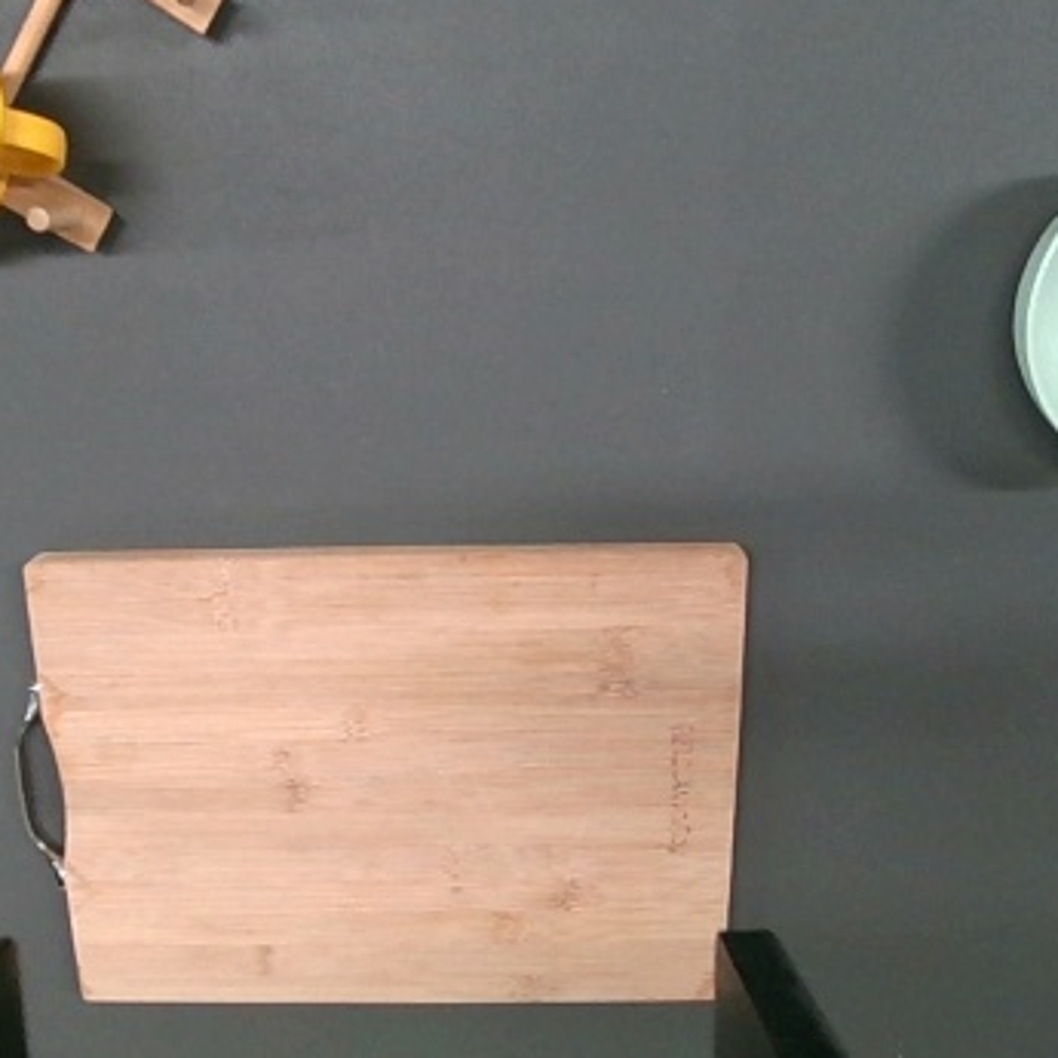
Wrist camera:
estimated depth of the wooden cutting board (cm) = 57.5
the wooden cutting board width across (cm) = 32.5
